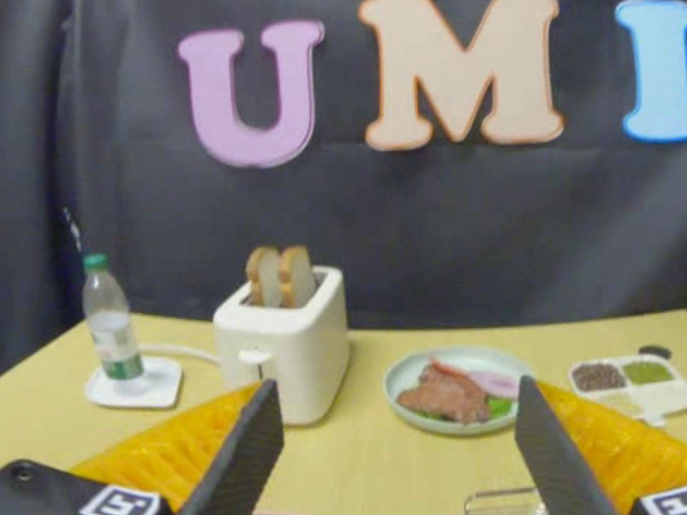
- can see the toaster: yes
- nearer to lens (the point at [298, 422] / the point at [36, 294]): the point at [298, 422]
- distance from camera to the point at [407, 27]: 0.755 m
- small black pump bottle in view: no
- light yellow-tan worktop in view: yes
